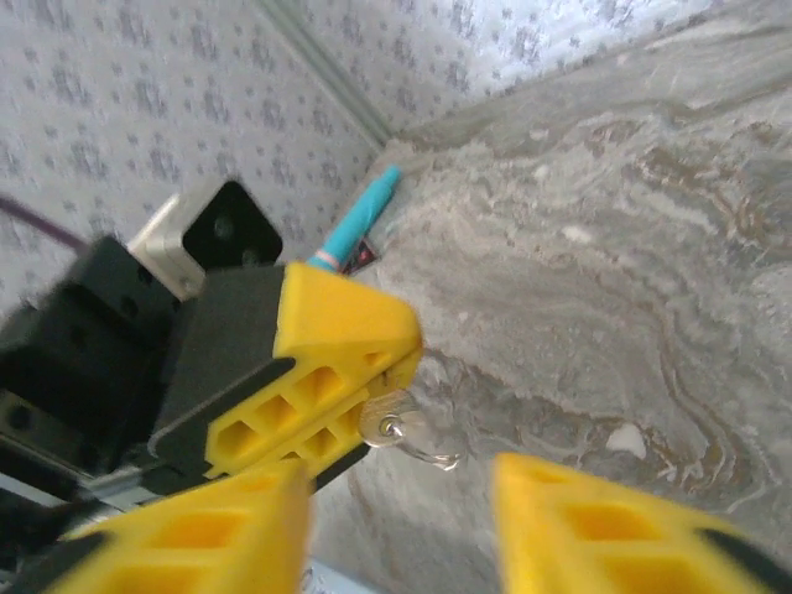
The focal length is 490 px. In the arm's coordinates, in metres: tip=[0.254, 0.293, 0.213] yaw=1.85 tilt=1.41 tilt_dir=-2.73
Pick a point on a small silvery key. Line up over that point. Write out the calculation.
Small silvery key: pixel (399, 427)
Spot straight below the gripper: below the picture
Error right in the picture ≈ -0.001 m
Error up in the picture ≈ 0.013 m
Picture right, in the arm's axes = (cos(yaw), sin(yaw)) = (cos(1.85), sin(1.85)) = (-0.276, 0.961)
Picture up, in the arm's axes = (-sin(yaw), cos(yaw)) = (-0.961, -0.276)
Move = error right * picture right + error up * picture up = -0.001 * (-0.276, 0.961) + 0.013 * (-0.961, -0.276) = (-0.012, -0.005) m
Target = tip + move = (0.254, 0.293) + (-0.012, -0.005) = (0.242, 0.288) m
Distance to move = sqrt((-0.012)^2 + (-0.005)^2) = 0.013 m
Lined up to begin with (within 0.02 m)? 0.013 < 0.02, so yes
